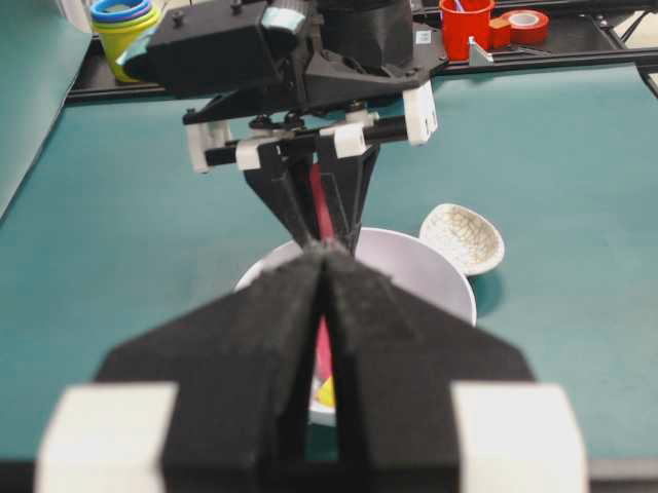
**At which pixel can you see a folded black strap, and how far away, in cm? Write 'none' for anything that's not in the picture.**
none

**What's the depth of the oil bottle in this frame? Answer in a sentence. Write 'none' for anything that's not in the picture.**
none

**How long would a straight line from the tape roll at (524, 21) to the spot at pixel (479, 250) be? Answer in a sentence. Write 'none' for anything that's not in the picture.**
It's about 42.0 centimeters.

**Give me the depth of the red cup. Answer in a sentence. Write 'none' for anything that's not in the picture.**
I'd estimate 72.6 centimeters.

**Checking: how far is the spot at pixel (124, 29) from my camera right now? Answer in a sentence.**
Its depth is about 74.1 centimeters.

